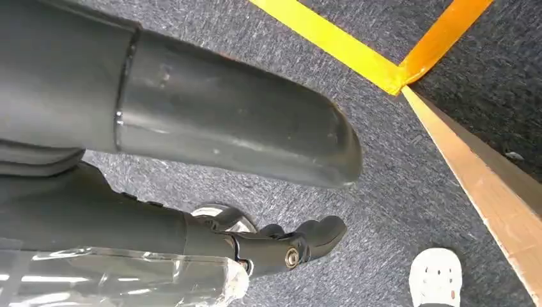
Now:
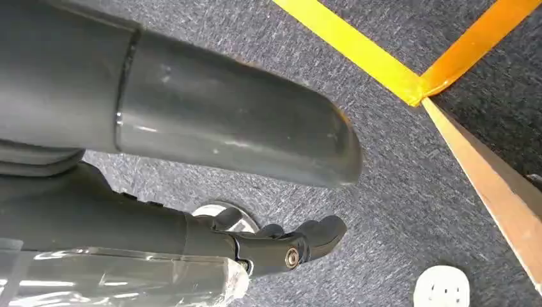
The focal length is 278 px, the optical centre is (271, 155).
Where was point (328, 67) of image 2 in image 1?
[309, 63]
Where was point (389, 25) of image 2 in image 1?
[365, 18]
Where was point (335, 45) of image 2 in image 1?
[315, 40]
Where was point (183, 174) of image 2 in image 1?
[174, 179]
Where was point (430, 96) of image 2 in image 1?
[409, 84]
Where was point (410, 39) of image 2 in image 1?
[385, 30]
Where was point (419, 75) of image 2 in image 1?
[397, 64]
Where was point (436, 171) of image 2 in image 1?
[421, 156]
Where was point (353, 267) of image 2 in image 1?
[349, 258]
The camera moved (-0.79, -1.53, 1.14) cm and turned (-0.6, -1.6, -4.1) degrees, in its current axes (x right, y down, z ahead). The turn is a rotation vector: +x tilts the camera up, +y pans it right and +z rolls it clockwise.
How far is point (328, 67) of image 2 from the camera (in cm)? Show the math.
In image 1: (309, 63)
Lens distortion: small
Corrected for the turn = (309, 63) rotated by (0.6, 1.6, 4.1) degrees = (324, 63)
Disparity in x = 324 − 328 = -4 px, too small to triangulate
Depth by eye ≈ 70.1 cm
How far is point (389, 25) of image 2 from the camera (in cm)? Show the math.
In image 1: (365, 18)
Lens distortion: small
Corrected for the turn = (365, 18) rotated by (0.6, 1.6, 4.1) degrees = (384, 20)
Disparity in x = 384 − 389 = -5 px, too small to triangulate
Depth by eye ≈ 61.9 cm
